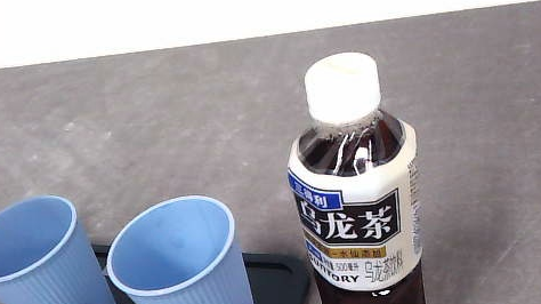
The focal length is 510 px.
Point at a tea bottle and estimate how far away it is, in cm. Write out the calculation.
Pixel: (356, 231)
Edges: (300, 221), (417, 214)
Apparent size = sqrt((417 - 300)**2 + (221 - 214)**2) = 117 px
Physical size ~ 5.5 cm
Depth = focal length * physical size / apparent size = 510 * 5.5 / 117 = 24.0 cm
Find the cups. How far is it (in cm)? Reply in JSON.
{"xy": [42, 270], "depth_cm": 34.0}
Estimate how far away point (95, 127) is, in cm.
67.0
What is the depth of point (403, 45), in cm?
62.2
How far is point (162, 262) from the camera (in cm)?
36.1
